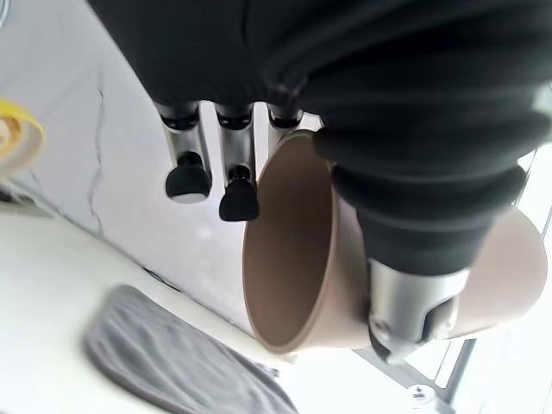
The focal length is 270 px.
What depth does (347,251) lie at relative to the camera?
0.089m

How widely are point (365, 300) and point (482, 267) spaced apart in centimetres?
5.5

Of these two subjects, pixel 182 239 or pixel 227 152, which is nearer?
pixel 227 152

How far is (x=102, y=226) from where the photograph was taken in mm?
601

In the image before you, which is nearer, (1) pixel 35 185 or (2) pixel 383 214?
(2) pixel 383 214

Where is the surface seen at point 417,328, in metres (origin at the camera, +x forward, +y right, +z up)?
(0.083, 0.042, -0.032)

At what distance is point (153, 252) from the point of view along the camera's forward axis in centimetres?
64.2

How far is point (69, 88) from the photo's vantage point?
582 millimetres

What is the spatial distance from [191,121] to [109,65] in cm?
67.6

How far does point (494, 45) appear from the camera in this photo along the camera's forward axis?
42mm

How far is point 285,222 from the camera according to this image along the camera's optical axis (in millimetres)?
167

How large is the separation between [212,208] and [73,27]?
49.0cm

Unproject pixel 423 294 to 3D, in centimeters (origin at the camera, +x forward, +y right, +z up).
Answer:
(7.4, 3.9, -2.0)

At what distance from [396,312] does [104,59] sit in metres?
0.783

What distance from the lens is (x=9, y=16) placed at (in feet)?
1.772

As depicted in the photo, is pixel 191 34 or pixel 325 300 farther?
pixel 325 300

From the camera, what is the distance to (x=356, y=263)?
90 millimetres

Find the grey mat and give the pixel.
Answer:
(173, 361)
